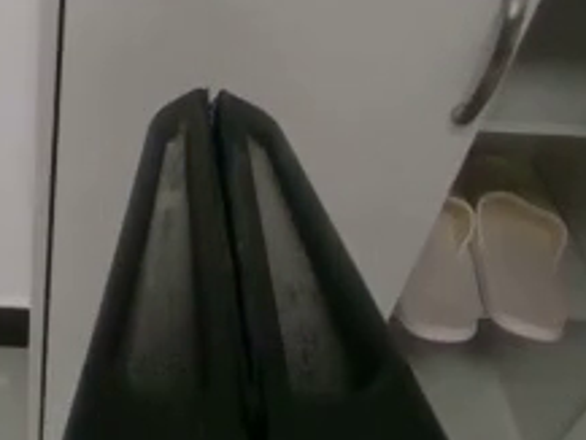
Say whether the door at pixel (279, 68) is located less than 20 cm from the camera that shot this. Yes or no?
no
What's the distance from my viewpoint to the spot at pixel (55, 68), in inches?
approx. 17.5 in
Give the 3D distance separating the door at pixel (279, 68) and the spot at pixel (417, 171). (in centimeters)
approx. 13.4 cm
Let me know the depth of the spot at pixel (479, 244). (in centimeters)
approx. 89.2 cm
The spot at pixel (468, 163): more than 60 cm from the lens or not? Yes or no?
yes
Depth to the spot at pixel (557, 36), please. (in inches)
approx. 30.6 in
